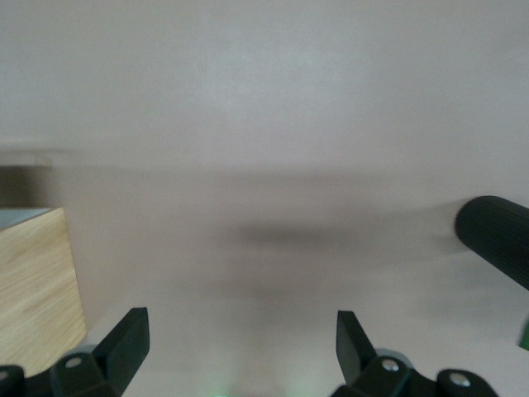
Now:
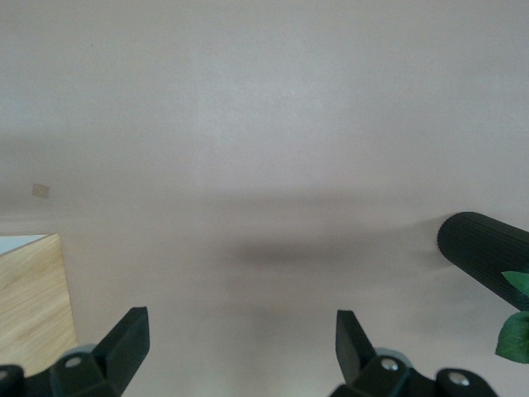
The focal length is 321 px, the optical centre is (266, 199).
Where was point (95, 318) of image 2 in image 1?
[101, 294]
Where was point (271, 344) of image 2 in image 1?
[278, 324]
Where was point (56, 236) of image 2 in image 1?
[61, 210]
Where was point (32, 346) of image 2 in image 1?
[39, 320]
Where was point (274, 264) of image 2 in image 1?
[284, 244]
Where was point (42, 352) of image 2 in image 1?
[49, 326]
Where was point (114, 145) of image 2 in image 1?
[119, 117]
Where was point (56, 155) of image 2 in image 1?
[59, 126]
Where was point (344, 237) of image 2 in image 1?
[357, 219]
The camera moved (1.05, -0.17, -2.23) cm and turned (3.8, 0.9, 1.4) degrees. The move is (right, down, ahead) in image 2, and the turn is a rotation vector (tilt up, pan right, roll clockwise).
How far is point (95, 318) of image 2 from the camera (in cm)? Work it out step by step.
Same point in image 1: (101, 294)
Lens distortion: small
With the camera's turn undone = (101, 294) rotated by (-3.8, -0.9, -1.4) degrees = (93, 323)
Shift in y = 323 - 318 = 5 px, too small to triangulate
Estimated depth ≈ 59.7 cm
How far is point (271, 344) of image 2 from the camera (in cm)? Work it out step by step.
Same point in image 1: (278, 324)
Lens distortion: small
With the camera's turn undone = (278, 324) rotated by (-3.8, -0.9, -1.4) degrees = (277, 349)
Shift in x = 277 - 271 = 6 px, too small to triangulate
Estimated depth ≈ 59.8 cm
